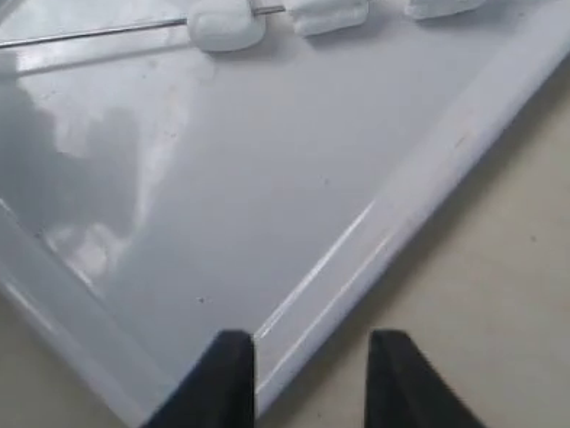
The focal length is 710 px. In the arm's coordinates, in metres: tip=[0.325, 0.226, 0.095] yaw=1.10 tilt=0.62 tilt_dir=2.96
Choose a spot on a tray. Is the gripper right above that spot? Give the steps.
Tray: pixel (154, 193)
Going straight down, the gripper lands at: (377, 373)
Error right in the picture ≈ -0.078 m
Error up in the picture ≈ 0.060 m
Picture right, in the arm's axes = (cos(yaw), sin(yaw)) = (cos(1.10), sin(1.10)) = (0.454, 0.891)
Picture up, in the arm's axes = (-sin(yaw), cos(yaw)) = (-0.891, 0.454)
Move = error right × picture right + error up × picture up = -0.078 × (0.454, 0.891) + 0.060 × (-0.891, 0.454) = (-0.089, -0.042) m
Target = tip + move = (0.325, 0.226) + (-0.089, -0.042) = (0.236, 0.184) m
Distance to move = √((-0.089)² + (-0.042)²) = 0.098 m
Lined up (within 0.02 m)? 0.098 ≥ 0.02, so no
